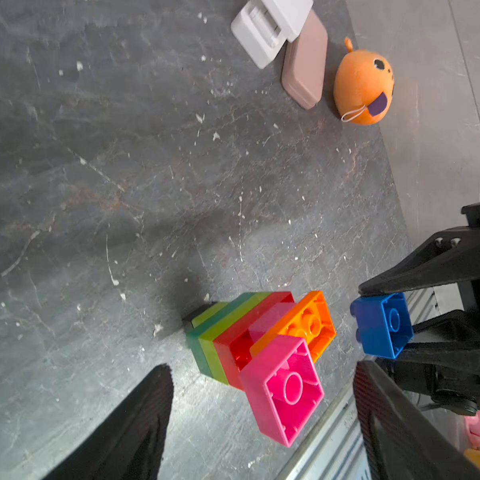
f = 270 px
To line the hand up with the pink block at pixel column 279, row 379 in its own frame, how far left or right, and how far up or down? Right 0.007 m / down 0.023 m
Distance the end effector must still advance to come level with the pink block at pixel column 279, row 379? Approx. 0.018 m
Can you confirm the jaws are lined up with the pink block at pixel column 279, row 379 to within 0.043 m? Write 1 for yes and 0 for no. 1
